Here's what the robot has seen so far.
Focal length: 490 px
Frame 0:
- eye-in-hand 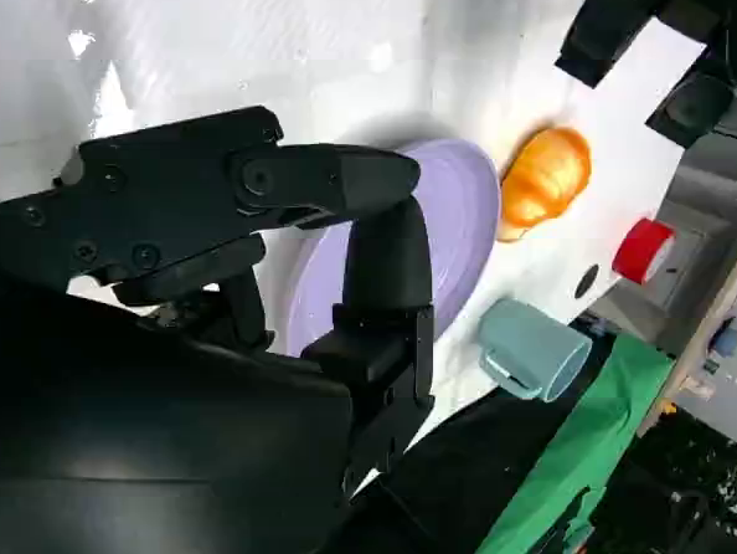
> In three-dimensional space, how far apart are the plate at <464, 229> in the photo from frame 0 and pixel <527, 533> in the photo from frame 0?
74.3 cm
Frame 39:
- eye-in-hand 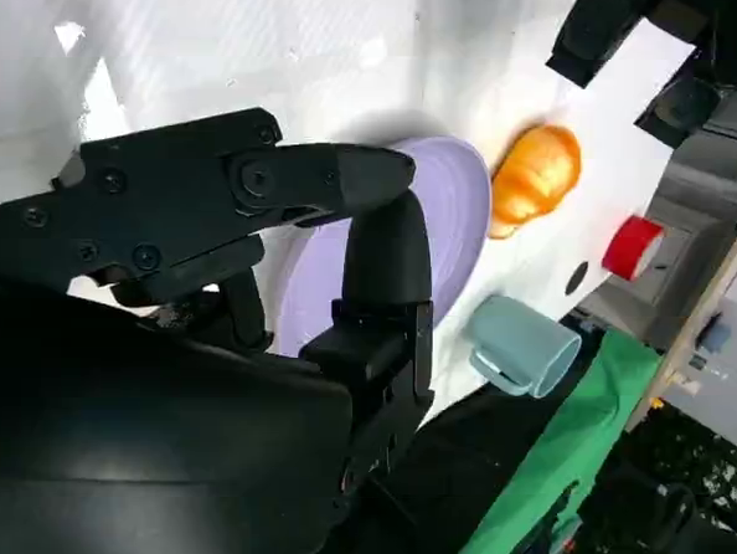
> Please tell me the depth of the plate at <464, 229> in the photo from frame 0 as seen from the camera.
37.8 cm
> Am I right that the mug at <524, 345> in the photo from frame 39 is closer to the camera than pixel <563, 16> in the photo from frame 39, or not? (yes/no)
no
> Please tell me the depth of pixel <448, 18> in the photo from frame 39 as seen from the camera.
27.8 cm
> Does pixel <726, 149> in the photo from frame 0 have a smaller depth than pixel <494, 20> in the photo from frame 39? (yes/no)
no
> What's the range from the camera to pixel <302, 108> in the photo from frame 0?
23.8 cm
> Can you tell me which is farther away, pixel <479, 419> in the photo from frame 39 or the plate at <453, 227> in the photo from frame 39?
pixel <479, 419> in the photo from frame 39
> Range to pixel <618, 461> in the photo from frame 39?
213.6 cm
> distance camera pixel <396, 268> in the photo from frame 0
11.7 cm
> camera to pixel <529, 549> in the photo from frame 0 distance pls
95.2 cm
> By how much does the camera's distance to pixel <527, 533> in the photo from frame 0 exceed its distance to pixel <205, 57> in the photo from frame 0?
68.5 cm
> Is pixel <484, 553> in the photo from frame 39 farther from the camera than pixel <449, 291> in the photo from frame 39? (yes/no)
yes
